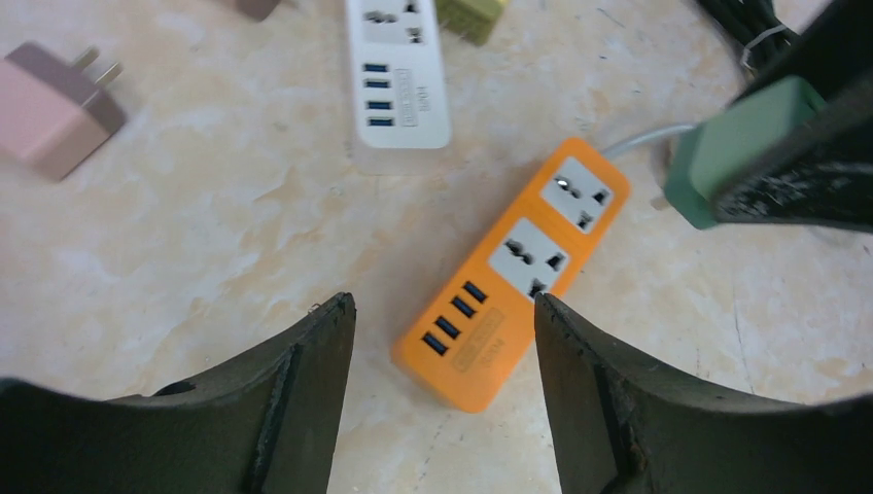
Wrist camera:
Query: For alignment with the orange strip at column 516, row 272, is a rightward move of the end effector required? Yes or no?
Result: Yes.
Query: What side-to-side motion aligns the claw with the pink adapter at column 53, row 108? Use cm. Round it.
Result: About 17 centimetres left, I think.
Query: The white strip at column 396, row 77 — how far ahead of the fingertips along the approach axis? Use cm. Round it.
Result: Estimated 13 centimetres.
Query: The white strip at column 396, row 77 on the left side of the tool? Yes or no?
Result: Yes.
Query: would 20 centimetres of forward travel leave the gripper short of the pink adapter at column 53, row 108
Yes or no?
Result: No.
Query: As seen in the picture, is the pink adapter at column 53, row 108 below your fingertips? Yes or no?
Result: No.
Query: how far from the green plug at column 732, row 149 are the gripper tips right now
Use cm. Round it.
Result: Distance is 11 centimetres.
